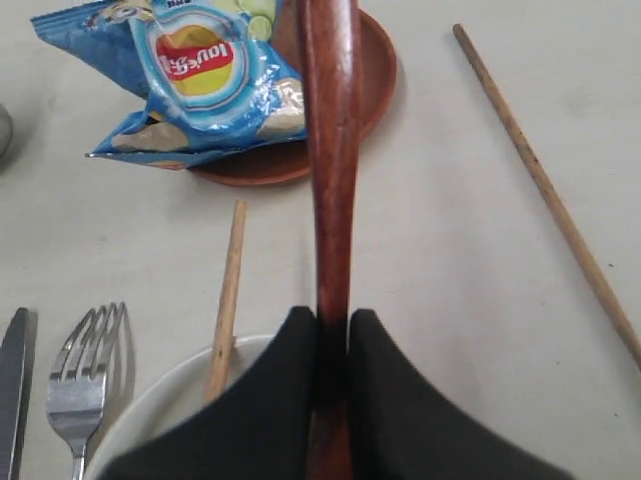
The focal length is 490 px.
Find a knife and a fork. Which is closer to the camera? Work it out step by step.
Knife: at (18, 344), depth ~ 25.1 cm
Fork: at (76, 390), depth ~ 22.4 cm
Depths: 22.4 < 25.1
Closer to the camera: fork
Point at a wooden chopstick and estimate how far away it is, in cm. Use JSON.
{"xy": [591, 269], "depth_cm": 22.4}
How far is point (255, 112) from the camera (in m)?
0.242
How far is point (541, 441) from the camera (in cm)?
19.5
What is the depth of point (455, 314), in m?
0.225
